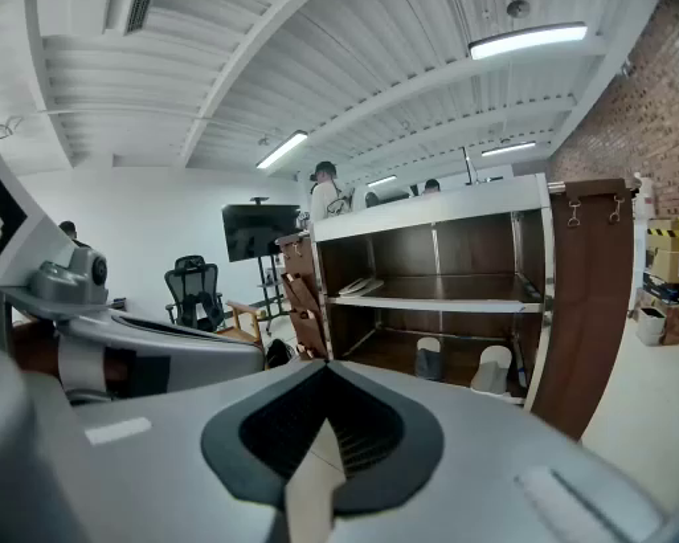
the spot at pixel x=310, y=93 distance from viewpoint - 6 feet
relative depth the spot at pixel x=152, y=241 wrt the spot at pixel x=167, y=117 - 2 feet
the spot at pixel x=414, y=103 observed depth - 8 feet
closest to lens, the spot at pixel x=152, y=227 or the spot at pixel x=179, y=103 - the spot at pixel x=179, y=103
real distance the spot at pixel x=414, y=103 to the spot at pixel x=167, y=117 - 11 feet
